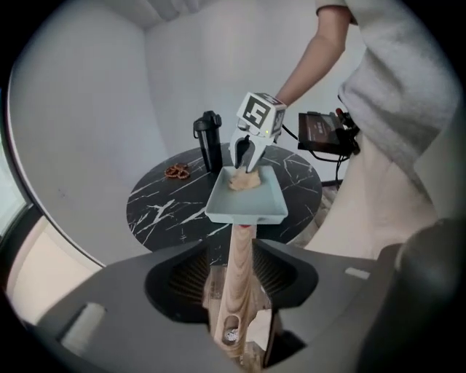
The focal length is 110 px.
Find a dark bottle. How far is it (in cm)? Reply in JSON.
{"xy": [210, 140], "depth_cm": 35.7}
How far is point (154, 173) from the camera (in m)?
0.494
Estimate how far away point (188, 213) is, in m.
0.264
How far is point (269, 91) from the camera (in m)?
0.700
